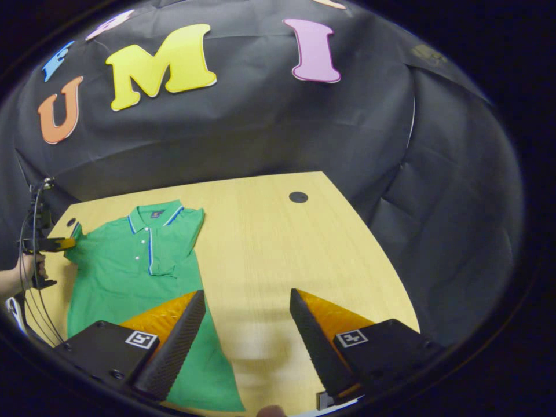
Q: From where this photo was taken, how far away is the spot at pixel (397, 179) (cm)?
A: Along the camera's viewing axis, the spot at pixel (397, 179) is 69.5 cm out.
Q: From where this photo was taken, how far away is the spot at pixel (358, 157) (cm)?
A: Along the camera's viewing axis, the spot at pixel (358, 157) is 63.5 cm out.
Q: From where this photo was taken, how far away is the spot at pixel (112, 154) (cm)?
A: Along the camera's viewing axis, the spot at pixel (112, 154) is 42.0 cm out.
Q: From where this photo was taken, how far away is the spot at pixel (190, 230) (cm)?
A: Along the camera's viewing axis, the spot at pixel (190, 230) is 39.8 cm out.
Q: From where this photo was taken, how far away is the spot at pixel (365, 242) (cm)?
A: Along the camera's viewing axis, the spot at pixel (365, 242) is 38.7 cm out.
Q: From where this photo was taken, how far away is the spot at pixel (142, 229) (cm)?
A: Along the camera's viewing axis, the spot at pixel (142, 229) is 39.1 cm out.
